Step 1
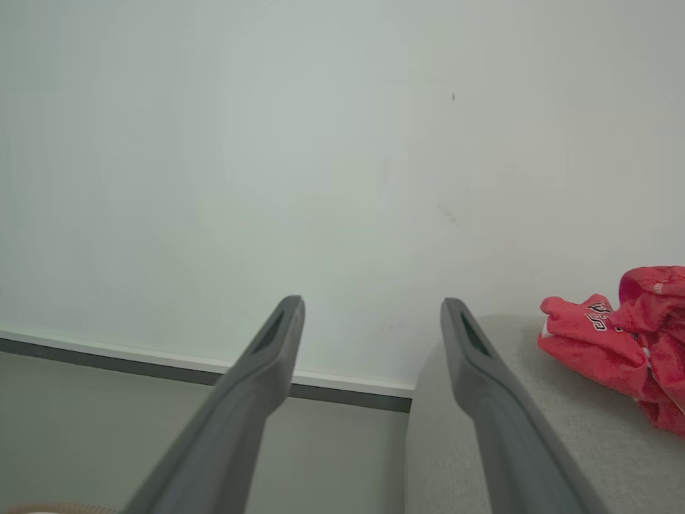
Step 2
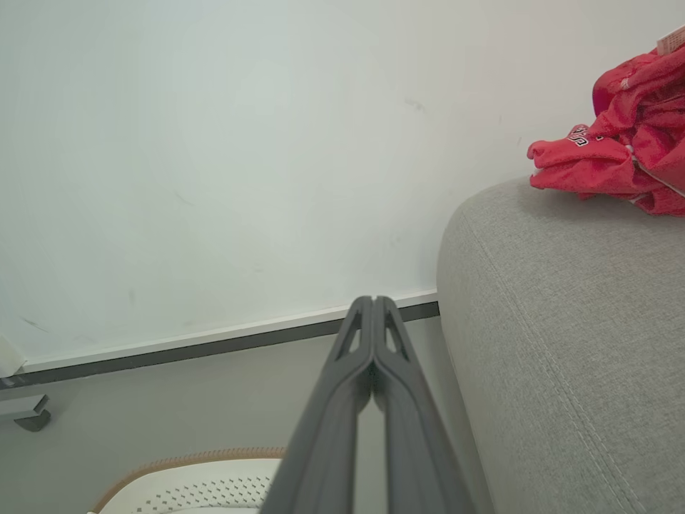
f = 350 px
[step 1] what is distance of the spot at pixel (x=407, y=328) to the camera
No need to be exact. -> ~63 cm
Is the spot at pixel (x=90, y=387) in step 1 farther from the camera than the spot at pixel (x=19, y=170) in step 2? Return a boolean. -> true
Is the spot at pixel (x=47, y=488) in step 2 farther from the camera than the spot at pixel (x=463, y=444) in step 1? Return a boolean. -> true
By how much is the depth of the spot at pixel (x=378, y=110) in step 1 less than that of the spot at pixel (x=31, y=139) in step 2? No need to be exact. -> 10 cm
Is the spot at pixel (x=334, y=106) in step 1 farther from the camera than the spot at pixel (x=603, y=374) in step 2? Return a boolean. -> true
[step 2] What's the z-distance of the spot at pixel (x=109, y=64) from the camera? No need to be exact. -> ~54 cm
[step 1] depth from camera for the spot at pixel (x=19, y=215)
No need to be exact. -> ~68 cm
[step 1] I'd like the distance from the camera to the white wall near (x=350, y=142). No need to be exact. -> ~52 cm
